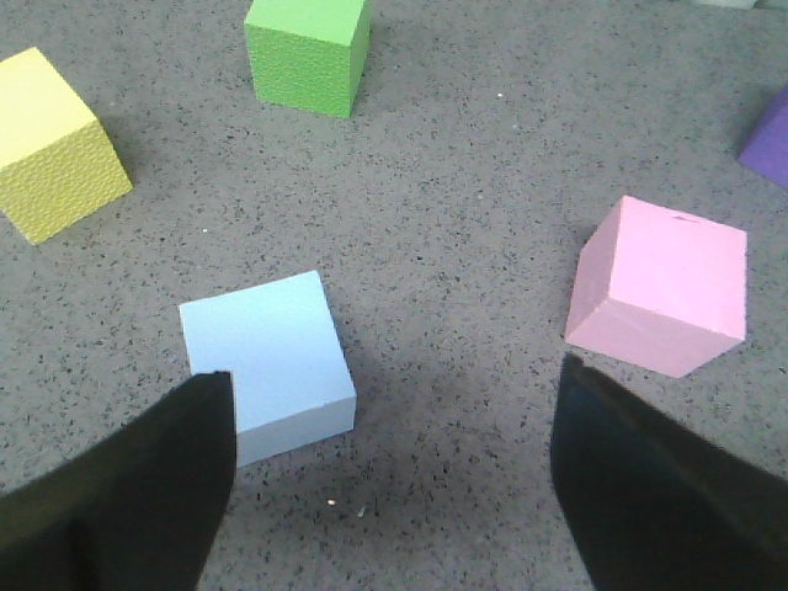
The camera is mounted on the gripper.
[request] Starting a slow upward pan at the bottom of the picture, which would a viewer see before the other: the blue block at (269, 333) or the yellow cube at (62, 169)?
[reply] The blue block.
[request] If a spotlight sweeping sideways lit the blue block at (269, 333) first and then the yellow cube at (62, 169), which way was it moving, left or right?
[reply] Left.
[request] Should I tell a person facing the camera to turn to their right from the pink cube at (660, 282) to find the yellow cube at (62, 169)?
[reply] Yes.
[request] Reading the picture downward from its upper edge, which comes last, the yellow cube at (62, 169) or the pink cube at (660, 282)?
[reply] The pink cube.
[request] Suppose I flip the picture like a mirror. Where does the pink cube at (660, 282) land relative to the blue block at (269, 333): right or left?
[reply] Left.
